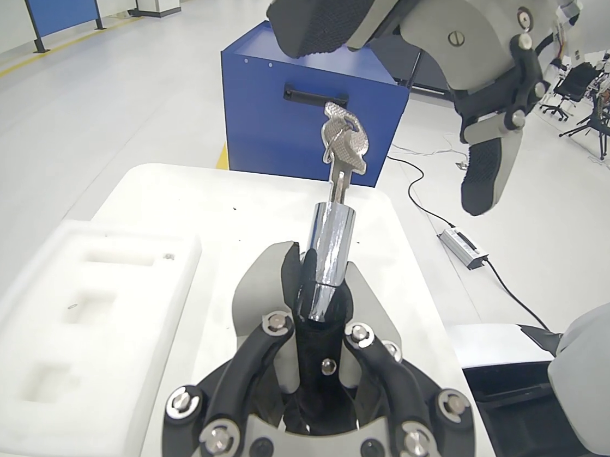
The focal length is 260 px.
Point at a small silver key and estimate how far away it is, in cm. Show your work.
Pixel: (345, 140)
Edges: (324, 153), (367, 150)
Span in pixels = √((367 - 324)² + (153 - 150)²) = 43 px
Real span ≈ 2.1 cm
Depth = focal length · real span / span in pixels = 260 · 2.1 / 43 = 12.7 cm
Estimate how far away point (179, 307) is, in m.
0.355
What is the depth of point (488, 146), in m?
0.140
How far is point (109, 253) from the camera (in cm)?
36.5
